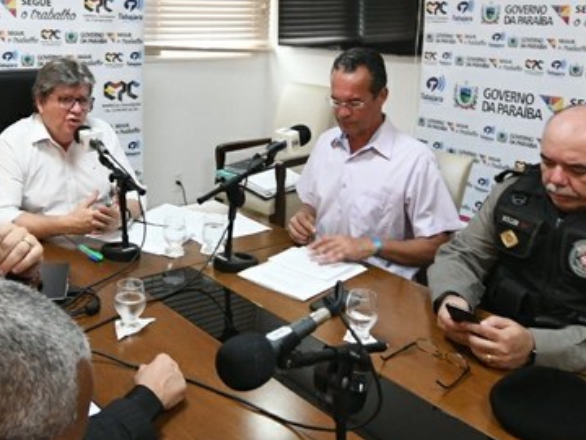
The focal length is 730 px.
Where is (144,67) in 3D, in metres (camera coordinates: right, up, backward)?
(-0.92, 0.94, -4.70)

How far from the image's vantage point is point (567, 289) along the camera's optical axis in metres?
1.83

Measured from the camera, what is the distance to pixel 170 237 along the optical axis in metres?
2.33

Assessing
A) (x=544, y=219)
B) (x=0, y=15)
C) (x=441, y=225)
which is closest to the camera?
(x=544, y=219)

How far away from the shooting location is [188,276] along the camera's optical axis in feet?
6.91

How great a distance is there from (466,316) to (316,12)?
11.8ft

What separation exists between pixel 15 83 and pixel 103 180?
1.89 feet

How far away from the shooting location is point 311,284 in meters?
1.99

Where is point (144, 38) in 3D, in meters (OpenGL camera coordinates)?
(-0.87, 1.07, -4.46)

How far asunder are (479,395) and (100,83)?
3174mm

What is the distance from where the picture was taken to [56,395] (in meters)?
0.85

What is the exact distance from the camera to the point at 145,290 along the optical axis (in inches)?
78.8

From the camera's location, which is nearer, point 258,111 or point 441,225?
point 441,225

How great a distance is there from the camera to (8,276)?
1864mm

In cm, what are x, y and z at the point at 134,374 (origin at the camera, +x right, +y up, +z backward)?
(-33, -32, -155)

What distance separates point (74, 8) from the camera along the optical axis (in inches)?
154

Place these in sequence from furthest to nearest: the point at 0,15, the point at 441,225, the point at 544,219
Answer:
the point at 0,15, the point at 441,225, the point at 544,219

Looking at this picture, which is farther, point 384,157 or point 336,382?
point 384,157

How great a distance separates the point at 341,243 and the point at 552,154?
0.69 metres

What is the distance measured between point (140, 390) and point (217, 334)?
0.36 m

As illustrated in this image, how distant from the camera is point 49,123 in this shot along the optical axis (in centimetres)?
276

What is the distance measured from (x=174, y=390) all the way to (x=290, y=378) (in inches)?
10.0
